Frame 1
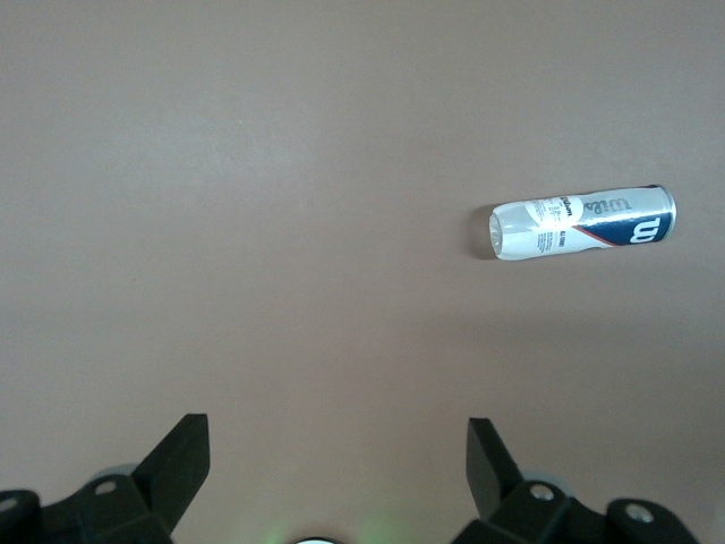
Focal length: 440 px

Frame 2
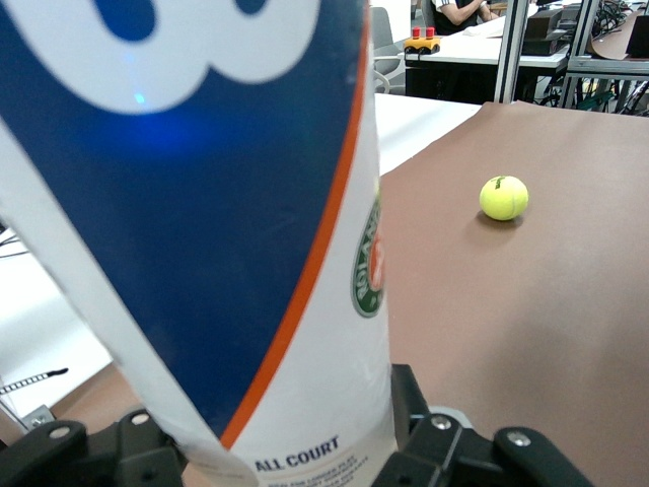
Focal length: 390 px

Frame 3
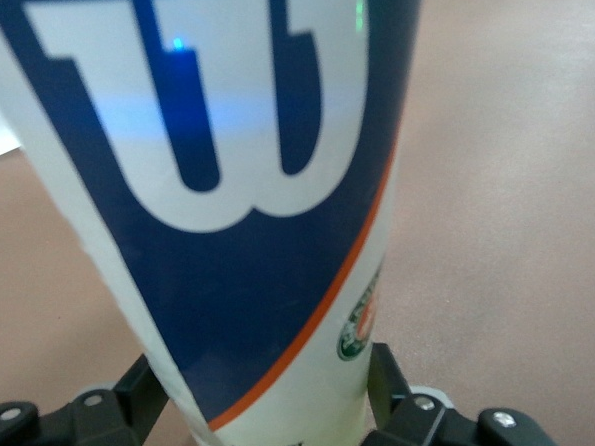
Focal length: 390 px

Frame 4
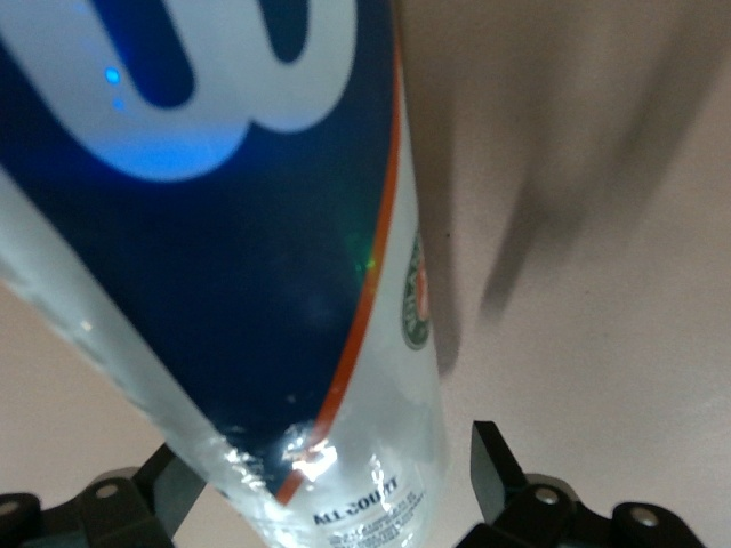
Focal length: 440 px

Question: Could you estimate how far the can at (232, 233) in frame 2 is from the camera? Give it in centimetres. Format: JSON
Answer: {"estimate_cm": 7.2}

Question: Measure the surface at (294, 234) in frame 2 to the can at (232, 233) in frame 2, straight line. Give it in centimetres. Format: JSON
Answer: {"estimate_cm": 1.2}

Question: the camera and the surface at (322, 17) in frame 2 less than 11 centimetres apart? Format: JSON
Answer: {"estimate": true}

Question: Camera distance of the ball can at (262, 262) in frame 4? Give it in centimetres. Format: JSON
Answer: {"estimate_cm": 7.0}

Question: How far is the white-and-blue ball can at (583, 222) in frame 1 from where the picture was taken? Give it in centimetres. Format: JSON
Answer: {"estimate_cm": 53.8}

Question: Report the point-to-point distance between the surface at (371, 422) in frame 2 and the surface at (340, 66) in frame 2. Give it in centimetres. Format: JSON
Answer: {"estimate_cm": 9.8}

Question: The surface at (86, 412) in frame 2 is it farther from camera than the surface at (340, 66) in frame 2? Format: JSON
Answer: {"estimate": true}

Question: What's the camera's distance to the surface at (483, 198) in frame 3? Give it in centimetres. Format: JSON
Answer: {"estimate_cm": 31.2}

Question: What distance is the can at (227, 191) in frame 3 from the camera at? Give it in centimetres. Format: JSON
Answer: {"estimate_cm": 6.5}

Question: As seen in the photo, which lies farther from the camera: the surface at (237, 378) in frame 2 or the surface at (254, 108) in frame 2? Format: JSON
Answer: {"estimate": "surface at (237, 378) in frame 2"}

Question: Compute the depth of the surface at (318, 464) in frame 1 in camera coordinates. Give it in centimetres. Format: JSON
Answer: {"estimate_cm": 67.6}

